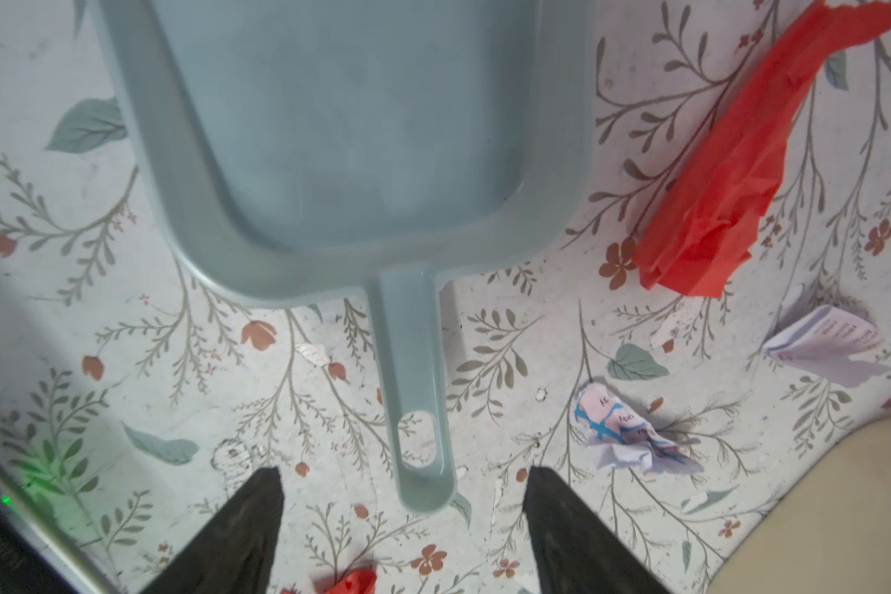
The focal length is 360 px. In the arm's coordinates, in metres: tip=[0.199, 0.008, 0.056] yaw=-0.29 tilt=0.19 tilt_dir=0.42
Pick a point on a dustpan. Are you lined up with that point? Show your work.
Dustpan: at (354, 127)
Going straight down, the gripper lands at: (381, 368)
Offset right in the picture ~ -0.006 m
Offset up in the picture ~ 0.084 m
Picture right, in the arm's axes = (cos(yaw), sin(yaw)) = (cos(-0.29), sin(-0.29)) = (0.958, -0.286)
Picture up, in the arm's axes = (-sin(yaw), cos(yaw)) = (0.286, 0.958)
Move = offset right * picture right + offset up * picture up = -0.006 * (0.958, -0.286) + 0.084 * (0.286, 0.958) = (0.018, 0.082) m
Goal = tip + move = (0.199, 0.008) + (0.018, 0.082) = (0.217, 0.090) m
Distance to move = sqrt(0.018**2 + 0.082**2) = 0.084 m
Lined up (within 0.02 m)? 0.084 >= 0.02, so no
